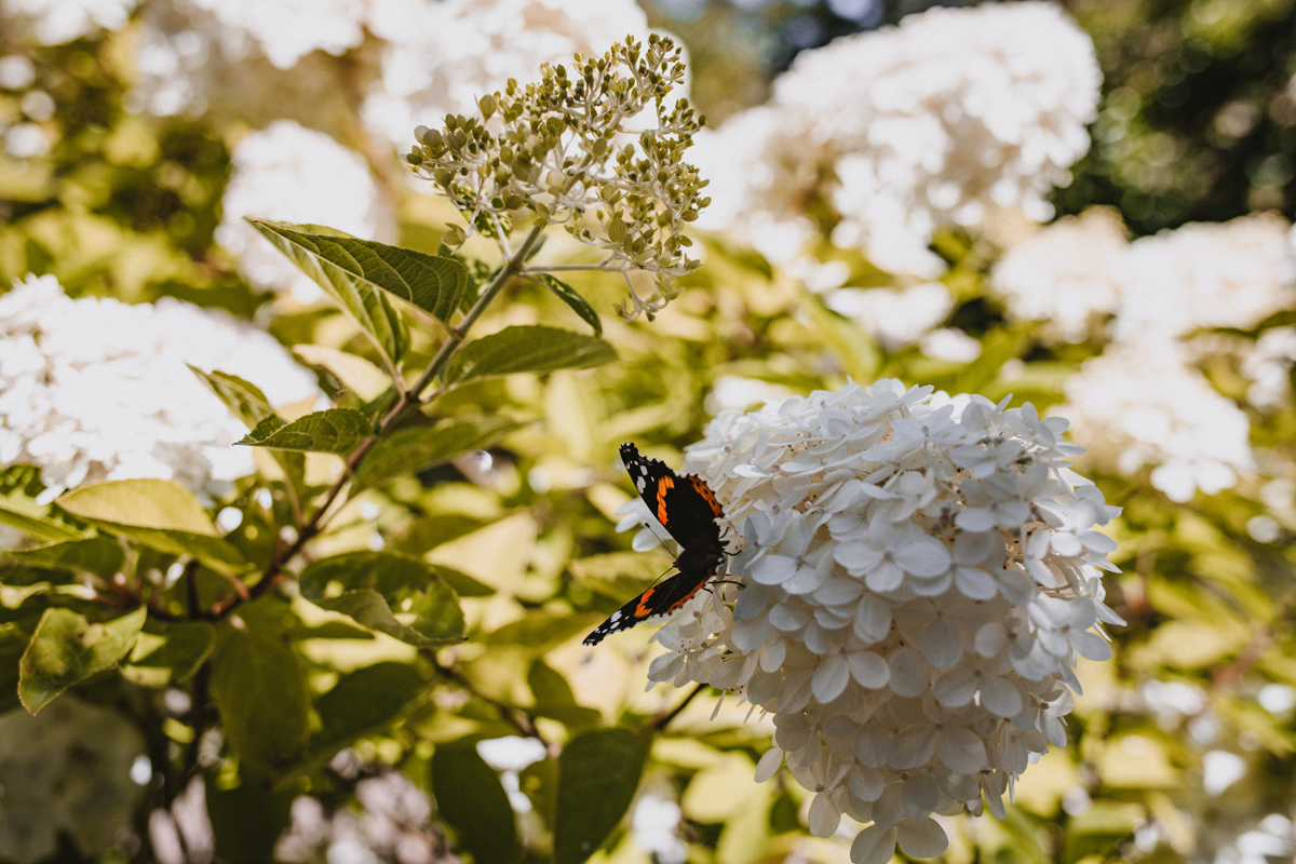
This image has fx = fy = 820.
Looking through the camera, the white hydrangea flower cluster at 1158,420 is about 40.4 cm away.
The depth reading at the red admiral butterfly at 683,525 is 17.3 cm.
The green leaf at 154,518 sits 19.8 cm from the camera.
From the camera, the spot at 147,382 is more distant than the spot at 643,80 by 5.9 cm.
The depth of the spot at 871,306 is 51.4 cm.
